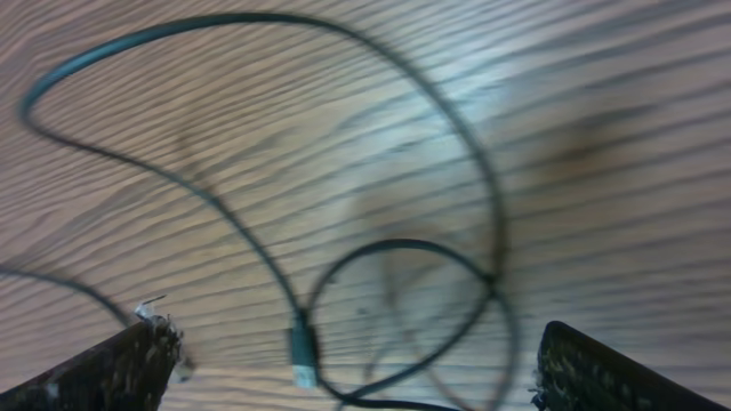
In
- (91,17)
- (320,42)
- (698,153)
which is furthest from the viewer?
(91,17)

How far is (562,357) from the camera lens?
8.5 cm

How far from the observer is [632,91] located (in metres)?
0.126

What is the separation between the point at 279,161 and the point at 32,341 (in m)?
0.283

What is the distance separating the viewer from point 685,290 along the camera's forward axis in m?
0.132

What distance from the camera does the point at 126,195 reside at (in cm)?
22.3

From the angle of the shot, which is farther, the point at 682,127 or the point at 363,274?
the point at 363,274

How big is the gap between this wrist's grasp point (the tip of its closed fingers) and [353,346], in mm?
99

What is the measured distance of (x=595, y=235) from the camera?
0.453 ft

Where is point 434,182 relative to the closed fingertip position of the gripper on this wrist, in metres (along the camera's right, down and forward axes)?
(0.030, -0.044, 0.061)

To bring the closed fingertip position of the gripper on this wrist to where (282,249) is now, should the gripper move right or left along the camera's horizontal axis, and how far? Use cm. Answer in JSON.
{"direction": "left", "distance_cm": 4.1}

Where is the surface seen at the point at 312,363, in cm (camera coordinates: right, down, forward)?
(-2.7, 8.6, 19.8)

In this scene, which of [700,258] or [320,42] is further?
[320,42]

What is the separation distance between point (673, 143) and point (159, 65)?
230mm

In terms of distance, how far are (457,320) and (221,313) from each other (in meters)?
0.134

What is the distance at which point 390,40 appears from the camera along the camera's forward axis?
0.494ft

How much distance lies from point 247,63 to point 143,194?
0.346 ft

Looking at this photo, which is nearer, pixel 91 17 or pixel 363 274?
pixel 363 274

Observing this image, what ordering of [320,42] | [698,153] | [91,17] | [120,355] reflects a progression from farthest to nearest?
[91,17] > [320,42] > [698,153] > [120,355]

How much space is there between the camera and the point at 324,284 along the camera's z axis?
185mm

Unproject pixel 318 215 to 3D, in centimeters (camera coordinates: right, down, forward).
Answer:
(-2.1, 0.5, 17.9)

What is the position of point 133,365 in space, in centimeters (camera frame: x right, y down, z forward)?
(-4.7, 3.3, 7.5)

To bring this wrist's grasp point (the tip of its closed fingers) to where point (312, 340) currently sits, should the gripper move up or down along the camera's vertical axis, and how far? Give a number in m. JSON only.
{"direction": "down", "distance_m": 0.037}

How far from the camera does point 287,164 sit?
0.587 ft

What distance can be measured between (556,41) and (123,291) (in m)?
0.277

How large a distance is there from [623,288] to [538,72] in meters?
0.087

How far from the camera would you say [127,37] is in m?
0.198
